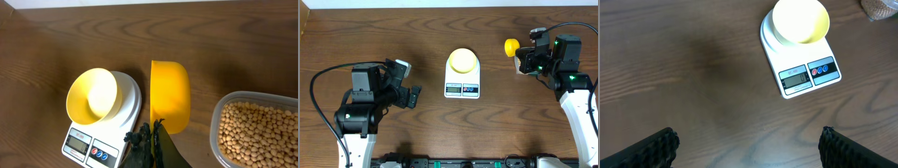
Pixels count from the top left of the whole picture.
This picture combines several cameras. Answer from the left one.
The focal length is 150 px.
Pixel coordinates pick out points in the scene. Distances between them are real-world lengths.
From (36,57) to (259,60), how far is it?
68.8 centimetres

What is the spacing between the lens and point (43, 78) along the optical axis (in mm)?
494

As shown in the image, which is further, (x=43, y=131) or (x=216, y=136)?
(x=43, y=131)

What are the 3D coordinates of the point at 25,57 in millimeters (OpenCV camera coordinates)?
(-470, -98, 575)

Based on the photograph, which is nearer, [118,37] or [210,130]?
[210,130]

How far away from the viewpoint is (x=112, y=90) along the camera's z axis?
1.065 ft

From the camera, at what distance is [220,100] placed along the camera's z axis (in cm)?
23.8

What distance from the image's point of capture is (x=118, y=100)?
0.30 meters

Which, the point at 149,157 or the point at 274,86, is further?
the point at 274,86

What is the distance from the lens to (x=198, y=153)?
0.912ft

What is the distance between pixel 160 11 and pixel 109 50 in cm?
19.4

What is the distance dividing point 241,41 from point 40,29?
73.2cm

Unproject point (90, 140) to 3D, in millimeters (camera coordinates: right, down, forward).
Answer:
(-126, 127, 331)

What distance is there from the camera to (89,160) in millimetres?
319

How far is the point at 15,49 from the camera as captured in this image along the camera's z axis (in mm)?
624

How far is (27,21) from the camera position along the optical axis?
68.9 cm

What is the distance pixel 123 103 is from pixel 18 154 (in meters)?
0.34
